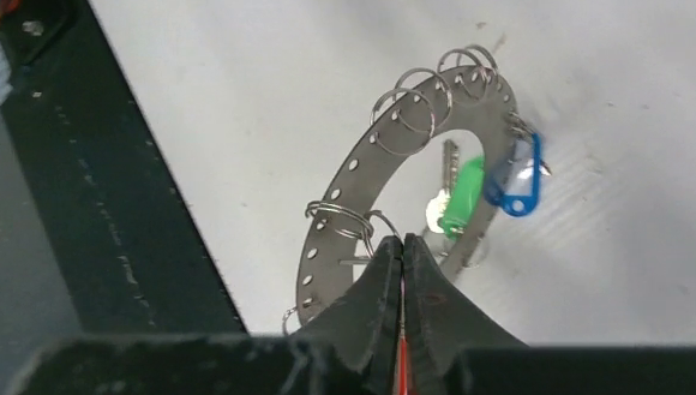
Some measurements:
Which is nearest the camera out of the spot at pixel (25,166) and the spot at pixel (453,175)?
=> The spot at pixel (453,175)
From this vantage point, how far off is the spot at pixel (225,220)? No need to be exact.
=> Approx. 366 mm
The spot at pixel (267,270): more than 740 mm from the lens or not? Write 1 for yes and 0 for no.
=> 0
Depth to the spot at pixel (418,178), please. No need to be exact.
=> Approx. 300 mm
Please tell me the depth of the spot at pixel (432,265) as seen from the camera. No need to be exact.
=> Approx. 117 mm
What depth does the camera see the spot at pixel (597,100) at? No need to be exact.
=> Approx. 255 mm
